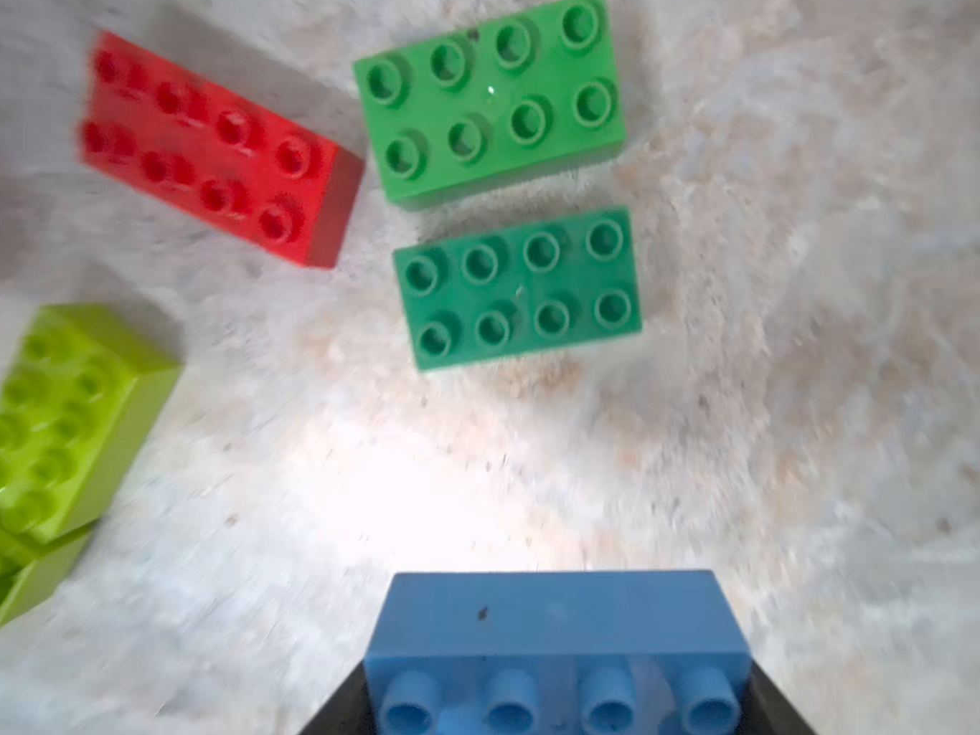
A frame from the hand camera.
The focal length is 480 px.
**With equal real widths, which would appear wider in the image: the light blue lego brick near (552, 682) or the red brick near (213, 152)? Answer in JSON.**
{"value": "the light blue lego brick"}

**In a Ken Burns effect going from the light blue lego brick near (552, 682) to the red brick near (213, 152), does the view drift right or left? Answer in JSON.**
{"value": "left"}

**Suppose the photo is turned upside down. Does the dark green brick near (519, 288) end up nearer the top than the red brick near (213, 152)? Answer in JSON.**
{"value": "yes"}

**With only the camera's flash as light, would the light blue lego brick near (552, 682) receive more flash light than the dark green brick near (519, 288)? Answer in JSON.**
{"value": "yes"}

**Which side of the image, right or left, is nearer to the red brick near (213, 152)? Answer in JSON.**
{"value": "left"}

